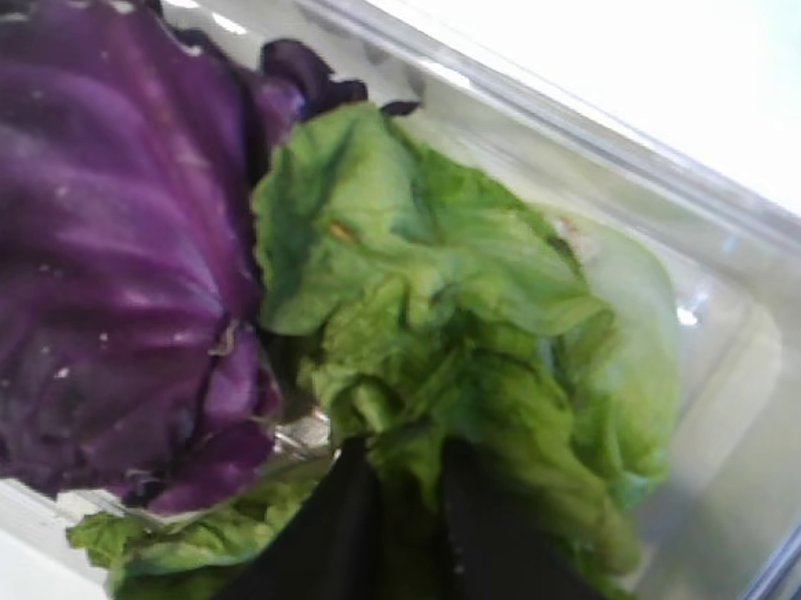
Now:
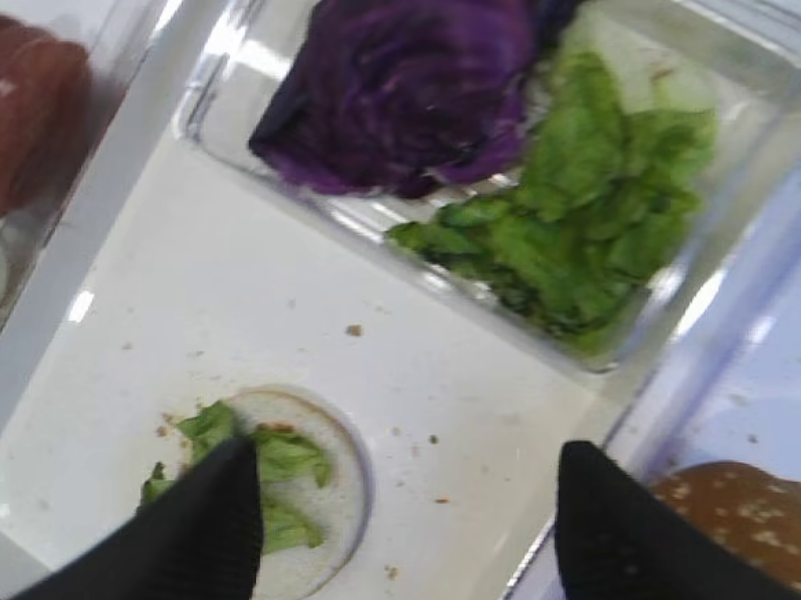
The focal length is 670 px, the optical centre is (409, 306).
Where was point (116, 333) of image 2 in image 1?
out of view
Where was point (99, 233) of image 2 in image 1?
out of view
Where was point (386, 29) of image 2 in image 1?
out of view
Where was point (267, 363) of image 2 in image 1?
out of view
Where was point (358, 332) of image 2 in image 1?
out of view
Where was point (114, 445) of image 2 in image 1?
out of view
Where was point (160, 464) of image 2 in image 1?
out of view
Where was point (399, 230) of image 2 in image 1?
[91, 531]
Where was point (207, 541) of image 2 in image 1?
on the gripper
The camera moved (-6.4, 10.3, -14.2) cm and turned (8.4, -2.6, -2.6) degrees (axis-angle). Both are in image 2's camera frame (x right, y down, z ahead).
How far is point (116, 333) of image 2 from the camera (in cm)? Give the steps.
Same point in image 1: out of view, so can't triangulate
Estimated depth ≈ 32.6 cm
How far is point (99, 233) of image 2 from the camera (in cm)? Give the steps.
Same point in image 1: out of view, so can't triangulate
Estimated depth ≈ 32.3 cm
